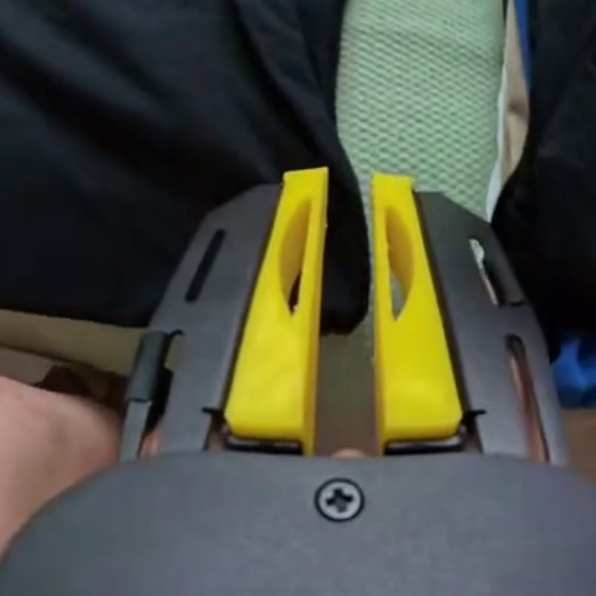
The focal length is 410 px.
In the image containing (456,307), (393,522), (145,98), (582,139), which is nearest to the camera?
(393,522)

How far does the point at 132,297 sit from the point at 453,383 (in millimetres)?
234

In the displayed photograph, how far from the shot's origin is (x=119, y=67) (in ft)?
0.813

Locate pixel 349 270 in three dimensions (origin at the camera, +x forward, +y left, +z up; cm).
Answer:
(24.6, -3.1, 1.6)

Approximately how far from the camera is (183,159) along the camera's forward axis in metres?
0.250

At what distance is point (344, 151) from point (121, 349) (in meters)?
0.188

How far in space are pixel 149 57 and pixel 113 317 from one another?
0.592 ft

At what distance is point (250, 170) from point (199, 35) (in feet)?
0.369

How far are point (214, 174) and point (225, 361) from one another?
201mm

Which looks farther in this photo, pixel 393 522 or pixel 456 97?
pixel 456 97

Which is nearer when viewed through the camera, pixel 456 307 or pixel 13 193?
pixel 456 307

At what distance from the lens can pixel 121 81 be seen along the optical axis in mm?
247

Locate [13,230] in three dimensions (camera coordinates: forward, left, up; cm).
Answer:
(25.4, 20.4, 3.5)

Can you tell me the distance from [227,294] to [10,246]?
258 mm

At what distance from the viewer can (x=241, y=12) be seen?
0.248 meters

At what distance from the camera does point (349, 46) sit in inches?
10.00

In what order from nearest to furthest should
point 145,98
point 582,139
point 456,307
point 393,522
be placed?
point 393,522 → point 456,307 → point 582,139 → point 145,98

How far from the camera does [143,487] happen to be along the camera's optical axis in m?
0.056

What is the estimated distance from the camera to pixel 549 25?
0.463ft

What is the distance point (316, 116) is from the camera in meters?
0.245

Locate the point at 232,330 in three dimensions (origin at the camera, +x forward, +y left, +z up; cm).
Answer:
(7.8, 1.2, -0.6)

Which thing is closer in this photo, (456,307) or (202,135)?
(456,307)

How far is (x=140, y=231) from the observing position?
254 millimetres
